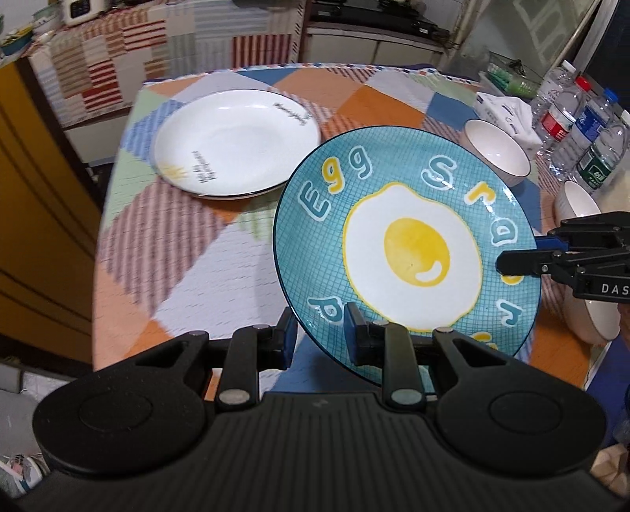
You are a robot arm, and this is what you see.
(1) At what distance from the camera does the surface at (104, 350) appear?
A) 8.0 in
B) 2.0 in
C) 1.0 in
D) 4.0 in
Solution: A
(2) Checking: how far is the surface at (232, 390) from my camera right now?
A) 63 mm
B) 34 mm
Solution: A
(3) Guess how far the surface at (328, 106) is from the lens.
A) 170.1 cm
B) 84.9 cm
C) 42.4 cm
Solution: C
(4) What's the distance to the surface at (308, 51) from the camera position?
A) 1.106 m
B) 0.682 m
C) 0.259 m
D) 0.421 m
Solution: A
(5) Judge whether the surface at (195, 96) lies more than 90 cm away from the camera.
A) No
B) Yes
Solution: A
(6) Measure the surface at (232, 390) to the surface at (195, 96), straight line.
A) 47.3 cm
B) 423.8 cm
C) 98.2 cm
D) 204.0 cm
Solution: A
